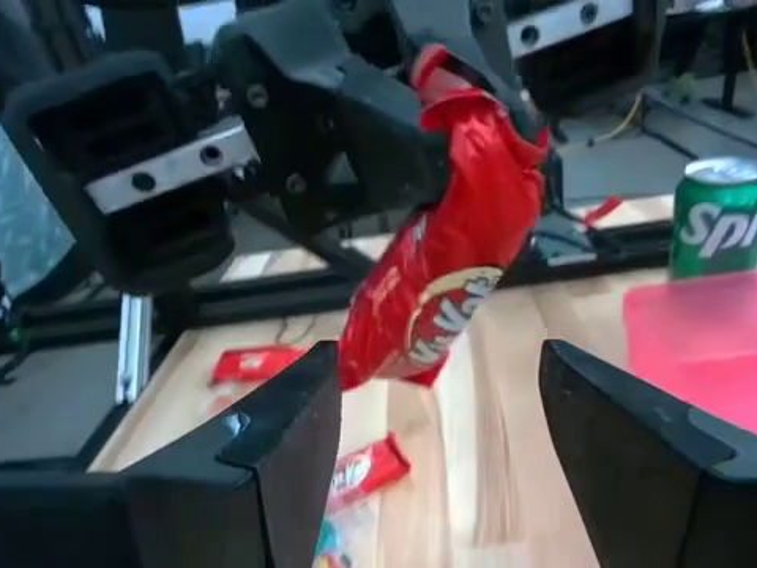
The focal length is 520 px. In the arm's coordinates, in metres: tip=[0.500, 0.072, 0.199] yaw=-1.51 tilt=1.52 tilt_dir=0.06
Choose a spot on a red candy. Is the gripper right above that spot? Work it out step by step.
Red candy: at (448, 243)
Spot straight below the gripper: (456, 367)
Error right in the image ~ 0.002 m
Error up in the image ~ -0.006 m, after correcting for the viewing angle (in raw pixels, the point is above the landing spot)
Image right, in the arm's axes = (cos(yaw), sin(yaw)) = (cos(-1.51), sin(-1.51)) = (0.061, -0.998)
Image up, in the arm's axes = (-sin(yaw), cos(yaw)) = (0.998, 0.061)
Move = error right * image right + error up * image up = 0.002 * (0.061, -0.998) + (-0.006) * (0.998, 0.061) = (-0.006, -0.002) m
Target = tip + move = (0.500, 0.072) + (-0.006, -0.002) = (0.494, 0.070) m
Distance to move = sqrt((-0.006)**2 + (-0.002)**2) = 0.006 m
Lined up (within 0.02 m)? 0.006 < 0.02, so yes
